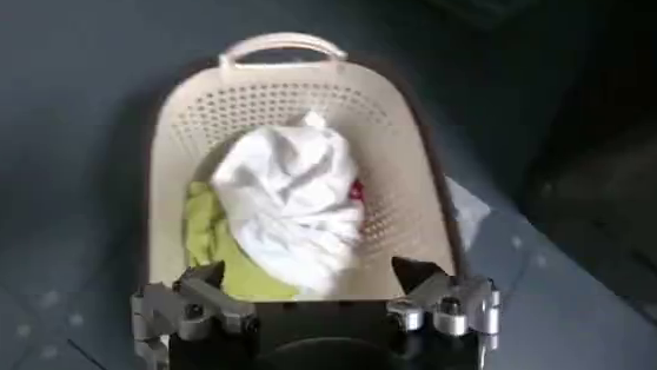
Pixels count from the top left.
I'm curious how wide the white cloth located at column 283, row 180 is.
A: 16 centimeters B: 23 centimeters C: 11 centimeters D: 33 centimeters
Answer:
A: 16 centimeters
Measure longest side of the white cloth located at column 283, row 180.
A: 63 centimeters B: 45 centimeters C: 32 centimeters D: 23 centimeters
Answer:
D: 23 centimeters
